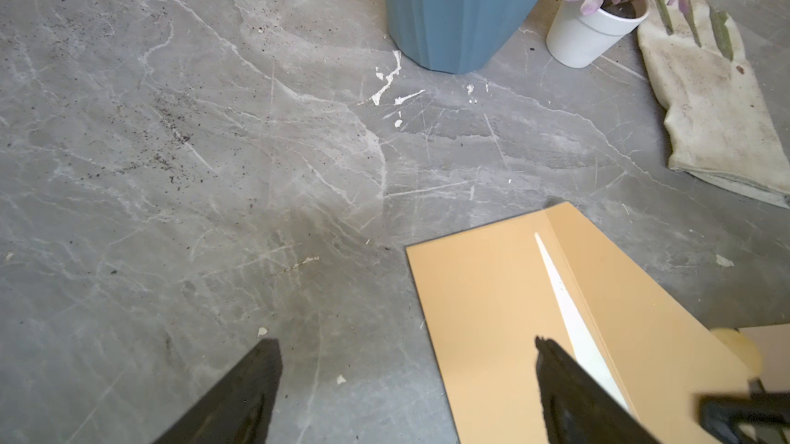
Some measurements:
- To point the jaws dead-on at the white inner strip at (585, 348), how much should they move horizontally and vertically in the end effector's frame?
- 115 millimeters to the right / 87 millimeters down
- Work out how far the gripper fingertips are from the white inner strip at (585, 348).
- ~159 millimeters
